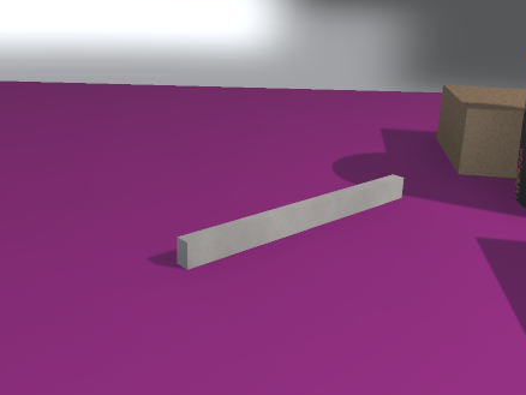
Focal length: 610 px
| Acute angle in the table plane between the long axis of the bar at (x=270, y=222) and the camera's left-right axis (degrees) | 42° |
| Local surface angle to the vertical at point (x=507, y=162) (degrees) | 0° |
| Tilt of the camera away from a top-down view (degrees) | 71° |
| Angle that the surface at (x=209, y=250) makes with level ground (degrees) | 90° |
